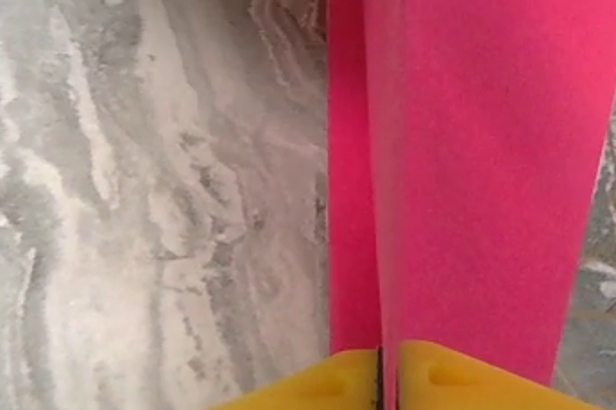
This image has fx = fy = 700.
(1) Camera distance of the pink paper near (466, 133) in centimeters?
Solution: 12.7 cm
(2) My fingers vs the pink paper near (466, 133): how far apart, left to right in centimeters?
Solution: 1.5 cm to the right
